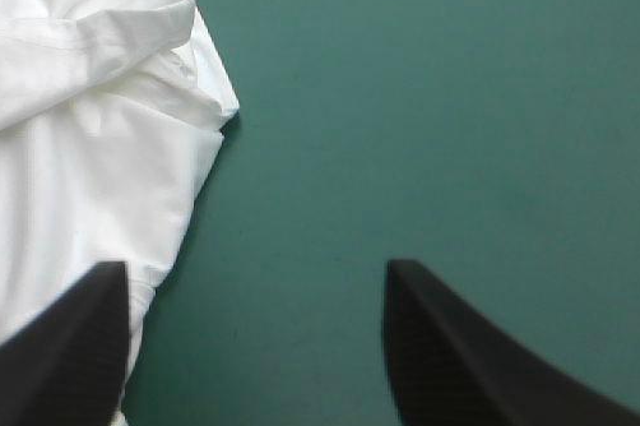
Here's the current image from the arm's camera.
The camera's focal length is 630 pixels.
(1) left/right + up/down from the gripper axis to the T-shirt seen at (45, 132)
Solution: 0.134 meters to the left; 0.069 meters down
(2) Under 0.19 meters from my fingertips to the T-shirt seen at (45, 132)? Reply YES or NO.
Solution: NO
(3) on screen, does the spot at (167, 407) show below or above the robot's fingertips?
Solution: below
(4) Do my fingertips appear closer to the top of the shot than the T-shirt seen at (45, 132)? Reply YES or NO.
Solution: NO
